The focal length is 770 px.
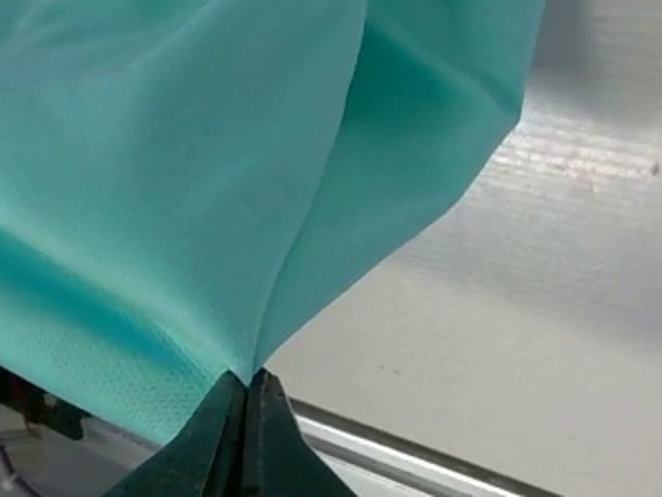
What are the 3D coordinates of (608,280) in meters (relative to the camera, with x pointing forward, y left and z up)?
(0.271, -0.096, -0.011)

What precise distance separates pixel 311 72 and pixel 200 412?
0.09m

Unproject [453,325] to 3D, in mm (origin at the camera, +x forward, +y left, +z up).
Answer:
(312, -49, -31)

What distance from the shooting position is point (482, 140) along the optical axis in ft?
0.75

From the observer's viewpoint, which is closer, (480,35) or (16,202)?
(16,202)

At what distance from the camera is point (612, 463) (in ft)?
0.96

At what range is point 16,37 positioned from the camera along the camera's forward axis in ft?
0.66

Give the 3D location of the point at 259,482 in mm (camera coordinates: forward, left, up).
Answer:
(89, 9, -28)

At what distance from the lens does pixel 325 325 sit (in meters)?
0.35

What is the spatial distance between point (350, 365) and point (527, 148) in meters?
0.13

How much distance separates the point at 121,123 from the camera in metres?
0.17

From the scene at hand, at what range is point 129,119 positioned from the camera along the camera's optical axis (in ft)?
0.54

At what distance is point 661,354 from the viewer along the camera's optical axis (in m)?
0.27

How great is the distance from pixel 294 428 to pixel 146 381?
61 mm

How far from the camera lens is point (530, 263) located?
0.934 ft

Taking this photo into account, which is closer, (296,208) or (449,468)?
(296,208)

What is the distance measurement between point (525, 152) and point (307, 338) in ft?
0.45

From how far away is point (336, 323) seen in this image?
34.5 cm

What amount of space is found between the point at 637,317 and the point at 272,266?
0.536 ft

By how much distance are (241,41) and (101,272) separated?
0.201ft

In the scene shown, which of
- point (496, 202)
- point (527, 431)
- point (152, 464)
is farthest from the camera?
point (527, 431)

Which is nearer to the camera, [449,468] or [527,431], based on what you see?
[527,431]

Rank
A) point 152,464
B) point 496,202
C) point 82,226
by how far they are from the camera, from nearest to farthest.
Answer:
point 152,464
point 82,226
point 496,202
